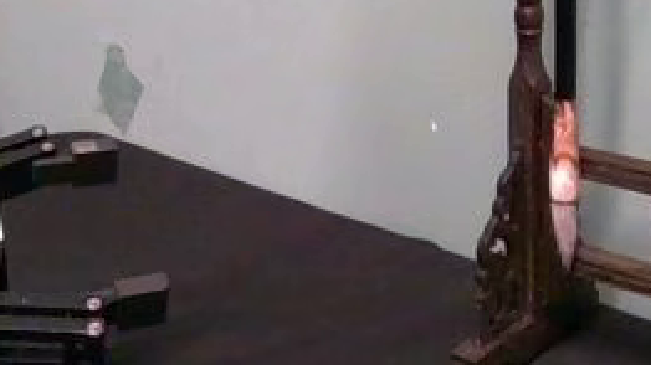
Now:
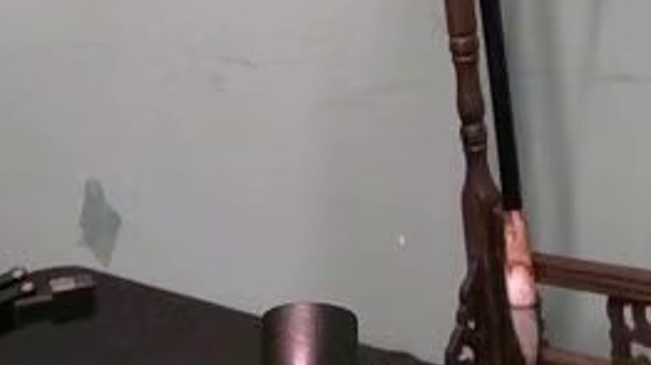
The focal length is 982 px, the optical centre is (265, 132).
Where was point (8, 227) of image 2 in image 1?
[26, 87]
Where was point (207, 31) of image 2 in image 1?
out of view
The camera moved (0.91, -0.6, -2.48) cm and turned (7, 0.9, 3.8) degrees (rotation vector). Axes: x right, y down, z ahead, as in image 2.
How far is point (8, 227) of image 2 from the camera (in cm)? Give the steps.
In image 1: (26, 87)
Lens distortion: small
With the camera's turn undone = (26, 87) rotated by (-7, -0.9, -3.8) degrees = (10, 224)
Shift in y = 224 - 227 = -3 px, too small to triangulate
Estimated depth ≈ 95.3 cm
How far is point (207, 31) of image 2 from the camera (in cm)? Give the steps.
In image 1: out of view, so can't triangulate
Estimated depth ≈ 65.6 cm
